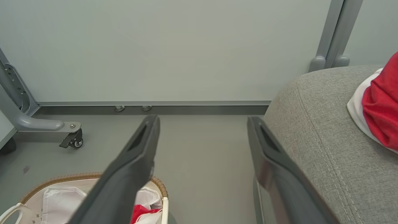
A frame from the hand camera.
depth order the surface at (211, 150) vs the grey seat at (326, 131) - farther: the surface at (211, 150)
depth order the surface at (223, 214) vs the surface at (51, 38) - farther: the surface at (51, 38)
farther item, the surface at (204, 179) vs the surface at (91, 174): the surface at (204, 179)
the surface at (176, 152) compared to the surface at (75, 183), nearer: the surface at (75, 183)
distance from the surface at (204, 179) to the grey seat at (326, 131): 39.1 centimeters
